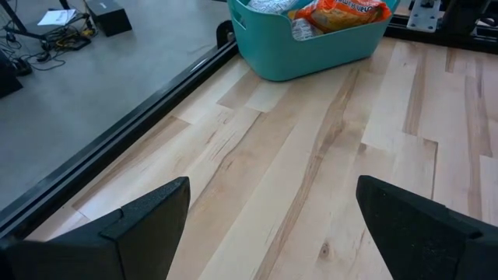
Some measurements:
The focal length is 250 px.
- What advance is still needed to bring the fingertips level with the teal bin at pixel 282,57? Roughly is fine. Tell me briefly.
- About 306 mm along the axis.
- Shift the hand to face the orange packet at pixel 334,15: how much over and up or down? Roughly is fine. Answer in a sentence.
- That's 115 mm to the right and 107 mm up.
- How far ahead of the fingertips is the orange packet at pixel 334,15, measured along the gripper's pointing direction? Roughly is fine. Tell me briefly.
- 325 mm along the approach axis.
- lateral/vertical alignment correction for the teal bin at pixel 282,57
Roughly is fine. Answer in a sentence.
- The offset is 37 mm to the right and 46 mm up.
